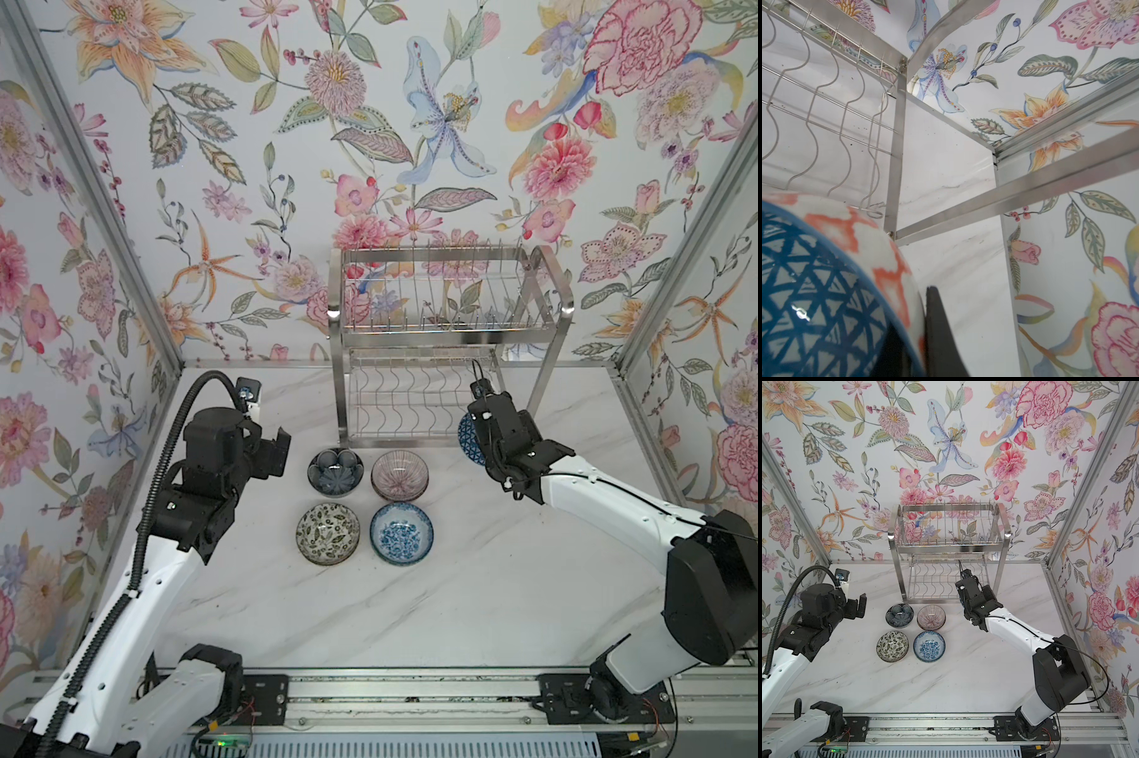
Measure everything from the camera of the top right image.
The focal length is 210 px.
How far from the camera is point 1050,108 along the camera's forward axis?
0.517 m

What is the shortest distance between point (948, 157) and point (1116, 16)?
13.07 inches

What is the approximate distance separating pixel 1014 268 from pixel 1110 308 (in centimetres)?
17.2

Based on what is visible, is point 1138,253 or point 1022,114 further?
point 1022,114

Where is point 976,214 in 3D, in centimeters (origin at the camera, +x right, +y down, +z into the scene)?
(1.7, 1.7, 15.7)

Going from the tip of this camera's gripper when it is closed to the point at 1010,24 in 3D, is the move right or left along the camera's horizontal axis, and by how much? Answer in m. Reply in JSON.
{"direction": "right", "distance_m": 0.115}

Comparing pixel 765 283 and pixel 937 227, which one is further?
pixel 937 227

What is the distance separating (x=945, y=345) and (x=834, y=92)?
328 mm

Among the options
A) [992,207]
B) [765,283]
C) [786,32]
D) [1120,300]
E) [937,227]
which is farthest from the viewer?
[1120,300]

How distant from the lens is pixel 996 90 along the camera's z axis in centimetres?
47.7

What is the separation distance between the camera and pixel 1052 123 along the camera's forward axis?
1.739 feet

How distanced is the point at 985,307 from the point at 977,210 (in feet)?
0.941

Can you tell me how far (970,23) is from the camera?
357 millimetres

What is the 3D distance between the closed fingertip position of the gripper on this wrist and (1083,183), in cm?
10.0

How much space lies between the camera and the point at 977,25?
360 mm

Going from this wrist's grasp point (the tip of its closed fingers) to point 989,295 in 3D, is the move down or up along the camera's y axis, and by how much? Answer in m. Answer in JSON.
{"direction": "down", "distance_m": 0.128}

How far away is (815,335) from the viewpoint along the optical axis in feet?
0.349

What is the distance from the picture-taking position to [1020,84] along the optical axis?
46.4cm

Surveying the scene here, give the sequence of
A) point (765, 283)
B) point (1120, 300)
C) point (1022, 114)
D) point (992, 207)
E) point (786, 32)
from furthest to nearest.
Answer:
point (1022, 114) → point (1120, 300) → point (786, 32) → point (992, 207) → point (765, 283)

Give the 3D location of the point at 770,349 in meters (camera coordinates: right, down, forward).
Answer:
(-0.092, 0.078, 0.097)

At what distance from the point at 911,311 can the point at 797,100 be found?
29.2 centimetres

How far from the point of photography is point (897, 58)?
323 millimetres

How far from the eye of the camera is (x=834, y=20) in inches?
10.52

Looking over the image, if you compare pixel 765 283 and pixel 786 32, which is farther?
pixel 786 32

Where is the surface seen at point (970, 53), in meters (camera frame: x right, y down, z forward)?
(0.034, -0.242, 0.400)

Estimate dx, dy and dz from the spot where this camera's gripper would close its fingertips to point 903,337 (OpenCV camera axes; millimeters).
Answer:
(3, -4, -31)

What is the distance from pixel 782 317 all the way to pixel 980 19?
1.432 ft
